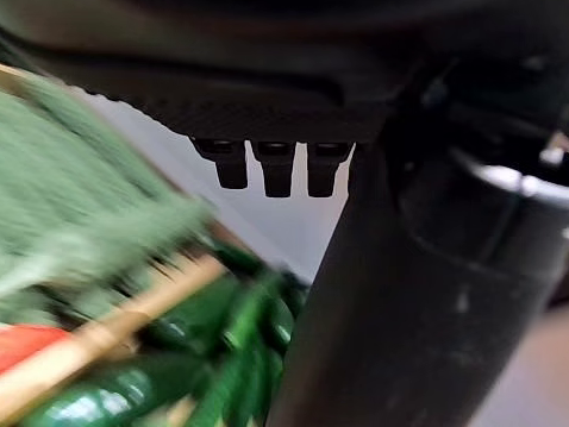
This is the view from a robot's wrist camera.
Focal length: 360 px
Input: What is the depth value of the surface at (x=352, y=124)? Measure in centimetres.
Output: 7 centimetres
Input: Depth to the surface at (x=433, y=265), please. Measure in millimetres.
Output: 52 millimetres
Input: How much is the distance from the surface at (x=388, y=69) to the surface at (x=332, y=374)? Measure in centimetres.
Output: 5 centimetres
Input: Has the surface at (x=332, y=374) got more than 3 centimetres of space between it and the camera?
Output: yes
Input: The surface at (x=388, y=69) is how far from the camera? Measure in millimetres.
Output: 50 millimetres
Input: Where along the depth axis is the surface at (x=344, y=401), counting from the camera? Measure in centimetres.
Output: 7 centimetres
